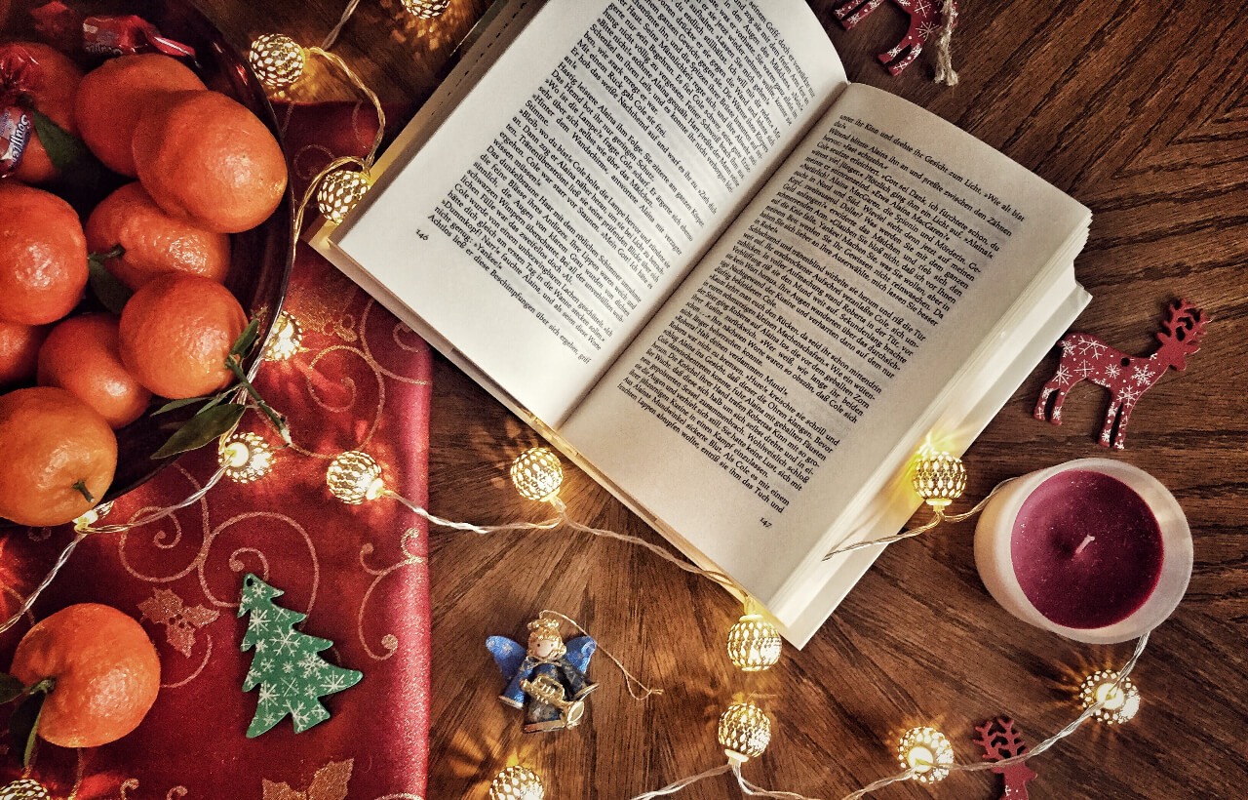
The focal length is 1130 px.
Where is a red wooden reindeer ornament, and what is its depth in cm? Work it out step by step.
Pixel: (1121, 370)
Endpoints: (1036, 416), (1208, 321)
Size in pixels = sqrt((1208 - 1036)**2 + (416 - 321)**2) = 196 px
Physical size ~ 7.8 cm
Depth = focal length * physical size / size in pixels = 1130 * 7.8 / 196 = 45.0 cm
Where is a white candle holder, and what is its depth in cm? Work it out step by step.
Pixel: (1012, 588)
Endpoints: (975, 543), (1192, 561)
Size in pixels = sqrt((1192 - 975)**2 + (561 - 543)**2) = 218 px
Physical size ~ 8.2 cm
Depth = focal length * physical size / size in pixels = 1130 * 8.2 / 218 = 42.5 cm
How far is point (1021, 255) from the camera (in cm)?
41.6
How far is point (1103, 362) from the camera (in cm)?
44.4
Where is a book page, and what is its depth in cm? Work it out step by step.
Pixel: (823, 336)
Endpoints: (658, 515), (991, 152)
Size in pixels = sqrt((991 - 658)**2 + (515 - 152)**2) = 493 px
Physical size ~ 18.6 cm
Depth = focal length * physical size / size in pixels = 1130 * 18.6 / 493 = 42.6 cm
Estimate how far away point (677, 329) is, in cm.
44.1
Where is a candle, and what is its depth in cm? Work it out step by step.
Pixel: (1084, 550)
Endpoints: (975, 538), (1189, 561)
Size in pixels = sqrt((1189 - 975)**2 + (561 - 538)**2) = 215 px
Physical size ~ 8.2 cm
Depth = focal length * physical size / size in pixels = 1130 * 8.2 / 215 = 43.1 cm
